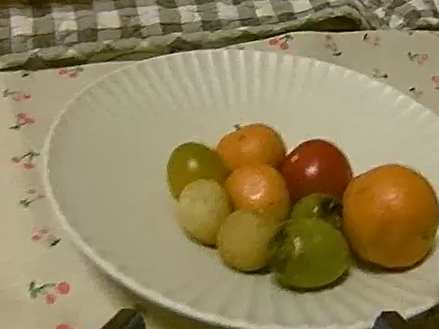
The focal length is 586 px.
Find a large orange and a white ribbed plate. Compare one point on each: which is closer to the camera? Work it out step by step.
Large orange: at (391, 216), depth ≈ 22.4 cm
White ribbed plate: at (111, 160), depth ≈ 27.3 cm
Compare the depths: 22.4 < 27.3
Closer to the camera: large orange
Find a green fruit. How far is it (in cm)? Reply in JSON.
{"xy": [311, 254], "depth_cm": 21.9}
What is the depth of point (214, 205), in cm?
24.8
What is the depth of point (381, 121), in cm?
32.8
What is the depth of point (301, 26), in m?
0.436
